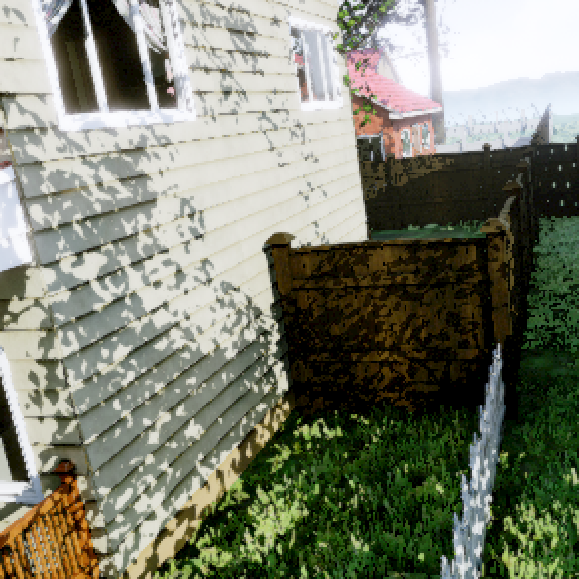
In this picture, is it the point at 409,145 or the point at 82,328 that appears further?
the point at 409,145

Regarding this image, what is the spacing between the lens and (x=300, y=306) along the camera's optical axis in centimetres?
857

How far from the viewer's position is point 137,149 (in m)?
6.30

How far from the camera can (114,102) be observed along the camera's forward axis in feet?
31.8

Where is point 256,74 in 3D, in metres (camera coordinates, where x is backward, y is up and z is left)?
(-8.50, 2.86, 0.38)

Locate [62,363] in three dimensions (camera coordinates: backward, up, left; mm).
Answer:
(-5456, -557, 1692)

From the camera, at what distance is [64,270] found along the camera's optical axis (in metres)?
5.46

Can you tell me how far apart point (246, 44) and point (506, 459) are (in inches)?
237

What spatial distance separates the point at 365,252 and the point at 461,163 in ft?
42.7

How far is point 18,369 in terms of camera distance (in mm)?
5638

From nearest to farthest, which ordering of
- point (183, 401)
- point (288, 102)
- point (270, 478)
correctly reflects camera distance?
point (183, 401), point (270, 478), point (288, 102)

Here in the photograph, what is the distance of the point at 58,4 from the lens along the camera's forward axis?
223 inches

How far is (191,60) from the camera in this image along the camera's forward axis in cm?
712

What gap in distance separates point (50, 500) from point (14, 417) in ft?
2.50

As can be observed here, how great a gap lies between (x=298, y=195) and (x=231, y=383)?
127 inches

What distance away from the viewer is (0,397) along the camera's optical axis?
9399mm

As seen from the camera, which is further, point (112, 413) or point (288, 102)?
point (288, 102)

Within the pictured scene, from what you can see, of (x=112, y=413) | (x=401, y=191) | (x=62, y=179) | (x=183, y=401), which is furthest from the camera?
(x=401, y=191)

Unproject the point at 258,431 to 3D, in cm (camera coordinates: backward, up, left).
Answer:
(-831, -175, 31)

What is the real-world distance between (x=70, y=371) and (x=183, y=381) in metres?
1.53

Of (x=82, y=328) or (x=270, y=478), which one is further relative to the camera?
(x=270, y=478)

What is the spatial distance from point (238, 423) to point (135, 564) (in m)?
2.02

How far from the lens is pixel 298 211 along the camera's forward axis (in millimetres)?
9551
